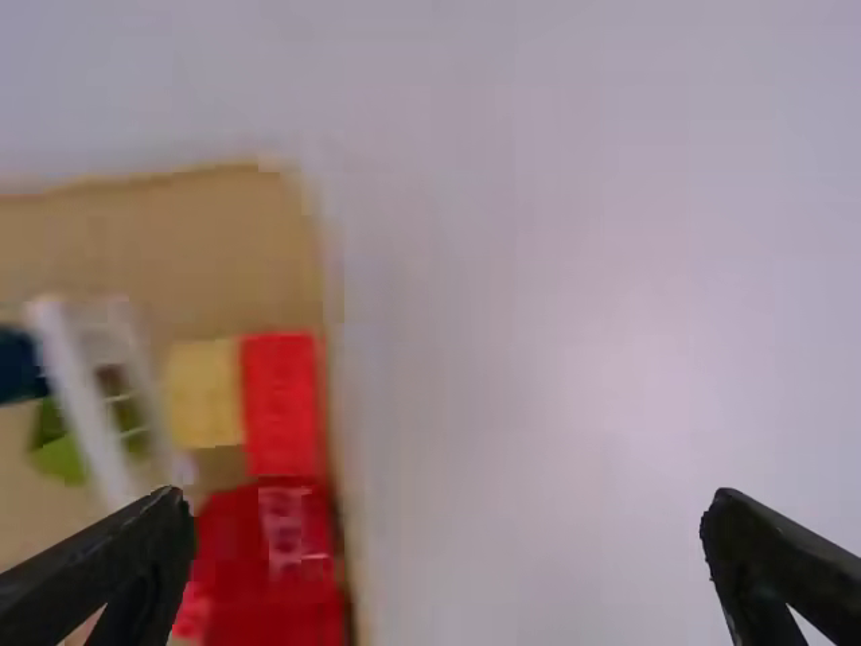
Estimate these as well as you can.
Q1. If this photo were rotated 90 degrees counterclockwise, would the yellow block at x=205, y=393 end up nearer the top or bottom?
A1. bottom

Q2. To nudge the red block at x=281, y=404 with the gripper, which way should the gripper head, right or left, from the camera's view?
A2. left

